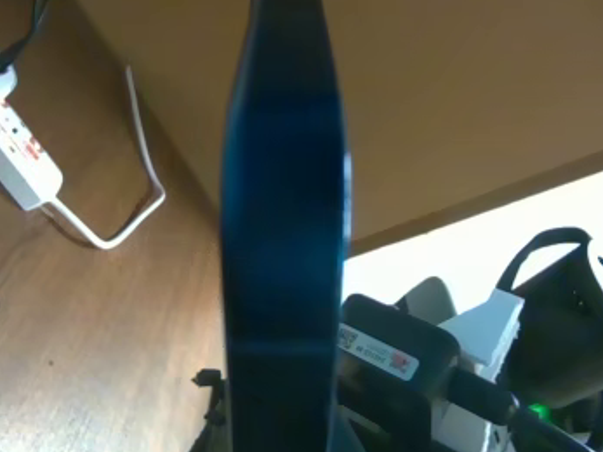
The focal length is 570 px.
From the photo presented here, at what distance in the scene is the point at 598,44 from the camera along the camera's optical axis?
0.823 m

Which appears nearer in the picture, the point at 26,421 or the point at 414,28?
the point at 26,421

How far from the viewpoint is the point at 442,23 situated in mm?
822

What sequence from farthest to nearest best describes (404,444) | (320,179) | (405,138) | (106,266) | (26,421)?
(405,138)
(106,266)
(26,421)
(404,444)
(320,179)

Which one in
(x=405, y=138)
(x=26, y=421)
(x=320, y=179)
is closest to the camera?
(x=320, y=179)

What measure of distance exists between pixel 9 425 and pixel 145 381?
0.630 feet

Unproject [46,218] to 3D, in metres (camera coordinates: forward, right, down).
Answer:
(0.571, -0.262, -0.008)

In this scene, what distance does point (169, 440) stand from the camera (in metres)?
0.614

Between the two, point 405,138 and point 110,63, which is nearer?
point 110,63

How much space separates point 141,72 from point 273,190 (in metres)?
0.913

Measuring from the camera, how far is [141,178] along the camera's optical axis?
2.621 ft

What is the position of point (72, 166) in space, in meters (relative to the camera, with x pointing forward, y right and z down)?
(0.651, -0.268, -0.070)

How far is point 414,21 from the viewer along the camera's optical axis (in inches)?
32.48

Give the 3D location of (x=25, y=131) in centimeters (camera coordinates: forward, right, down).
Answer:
(55.5, -27.7, -9.5)

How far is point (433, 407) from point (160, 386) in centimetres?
51.8

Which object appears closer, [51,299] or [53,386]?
[53,386]

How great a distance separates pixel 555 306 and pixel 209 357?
1.957 feet

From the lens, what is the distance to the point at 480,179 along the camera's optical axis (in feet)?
3.103

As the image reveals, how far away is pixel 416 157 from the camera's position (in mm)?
932

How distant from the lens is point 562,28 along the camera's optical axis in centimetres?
81.7

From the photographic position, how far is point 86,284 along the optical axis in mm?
588

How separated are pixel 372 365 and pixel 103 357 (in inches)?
17.94

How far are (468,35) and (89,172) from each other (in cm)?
56.7
